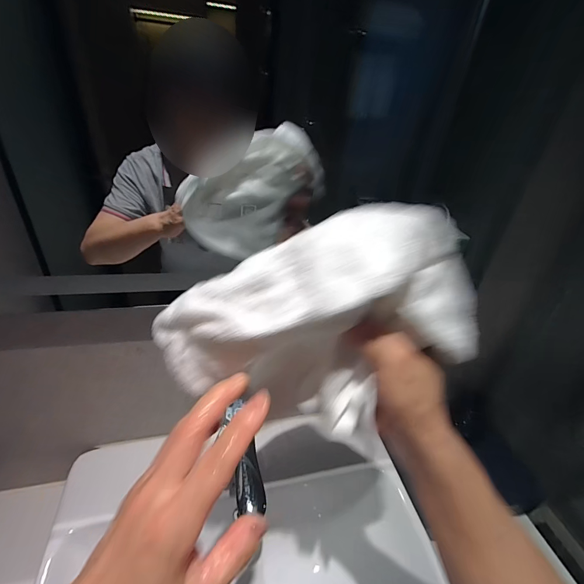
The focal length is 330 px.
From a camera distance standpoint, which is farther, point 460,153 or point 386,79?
point 386,79

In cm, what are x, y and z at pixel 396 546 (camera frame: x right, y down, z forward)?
(16.3, 40.0, 51.3)

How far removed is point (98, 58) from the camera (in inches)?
49.78

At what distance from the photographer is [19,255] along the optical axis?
0.84m

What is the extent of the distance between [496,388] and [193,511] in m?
0.71

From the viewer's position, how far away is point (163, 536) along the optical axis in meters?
0.17

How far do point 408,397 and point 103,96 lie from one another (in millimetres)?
1634

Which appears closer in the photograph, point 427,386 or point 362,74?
point 427,386

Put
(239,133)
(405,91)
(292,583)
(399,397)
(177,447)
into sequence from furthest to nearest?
1. (405,91)
2. (239,133)
3. (292,583)
4. (399,397)
5. (177,447)

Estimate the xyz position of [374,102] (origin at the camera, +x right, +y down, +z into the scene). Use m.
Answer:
(0.520, -1.201, 2.075)

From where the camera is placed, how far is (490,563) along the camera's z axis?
0.23 m

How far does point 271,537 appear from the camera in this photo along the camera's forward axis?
557 millimetres

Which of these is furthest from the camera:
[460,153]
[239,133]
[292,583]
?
[460,153]

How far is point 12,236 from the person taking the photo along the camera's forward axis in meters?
0.81

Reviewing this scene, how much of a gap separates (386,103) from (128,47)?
143.1 centimetres

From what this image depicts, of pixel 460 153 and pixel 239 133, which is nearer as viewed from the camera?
pixel 239 133

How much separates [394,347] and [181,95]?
27.44 inches

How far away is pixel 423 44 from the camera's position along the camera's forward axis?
1793mm

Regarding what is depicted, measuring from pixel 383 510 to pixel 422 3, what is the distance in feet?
7.52

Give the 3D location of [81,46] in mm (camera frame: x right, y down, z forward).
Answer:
(-766, -894, 1192)

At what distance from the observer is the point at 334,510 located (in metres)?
0.57

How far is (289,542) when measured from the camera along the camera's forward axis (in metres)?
0.56

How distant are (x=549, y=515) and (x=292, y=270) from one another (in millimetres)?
1749
